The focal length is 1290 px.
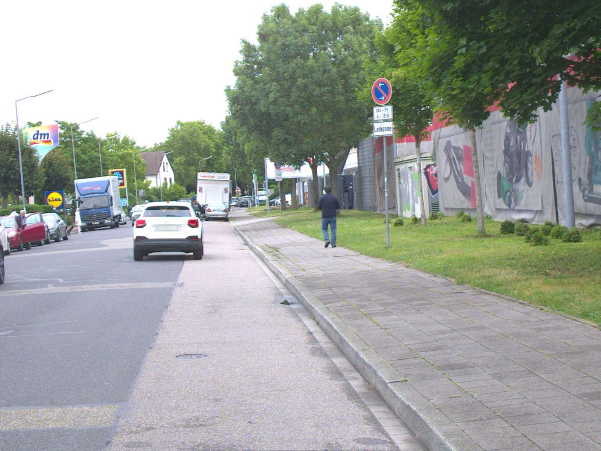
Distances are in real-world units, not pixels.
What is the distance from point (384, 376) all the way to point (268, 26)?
180ft

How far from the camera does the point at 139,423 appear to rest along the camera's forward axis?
28.8ft

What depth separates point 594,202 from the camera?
29.6 meters

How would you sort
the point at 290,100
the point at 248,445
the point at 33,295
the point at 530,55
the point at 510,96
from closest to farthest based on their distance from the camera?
the point at 248,445 < the point at 530,55 < the point at 510,96 < the point at 33,295 < the point at 290,100

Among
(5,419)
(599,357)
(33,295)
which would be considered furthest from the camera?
(33,295)

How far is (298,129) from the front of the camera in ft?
198

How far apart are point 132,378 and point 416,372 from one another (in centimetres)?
249

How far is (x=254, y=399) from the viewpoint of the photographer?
388 inches

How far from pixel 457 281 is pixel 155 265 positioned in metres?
13.3

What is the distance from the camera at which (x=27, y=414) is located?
9235 mm

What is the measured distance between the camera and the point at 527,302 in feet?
48.2

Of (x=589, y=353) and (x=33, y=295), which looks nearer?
(x=589, y=353)

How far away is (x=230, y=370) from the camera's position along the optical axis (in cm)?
1159

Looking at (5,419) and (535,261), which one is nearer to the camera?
(5,419)

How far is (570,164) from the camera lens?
31.7 metres

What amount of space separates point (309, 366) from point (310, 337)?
261cm

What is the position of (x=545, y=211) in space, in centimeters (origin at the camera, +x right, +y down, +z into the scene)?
(665, -38, 3495)

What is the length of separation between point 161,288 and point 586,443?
621 inches

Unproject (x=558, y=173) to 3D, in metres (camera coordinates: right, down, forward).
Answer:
(6.62, -1.32, 33.00)

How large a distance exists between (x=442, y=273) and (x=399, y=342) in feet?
27.0

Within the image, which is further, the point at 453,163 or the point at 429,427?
the point at 453,163

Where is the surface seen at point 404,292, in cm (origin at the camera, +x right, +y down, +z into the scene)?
(142, 91, 1756)

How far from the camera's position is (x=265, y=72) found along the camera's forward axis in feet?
204
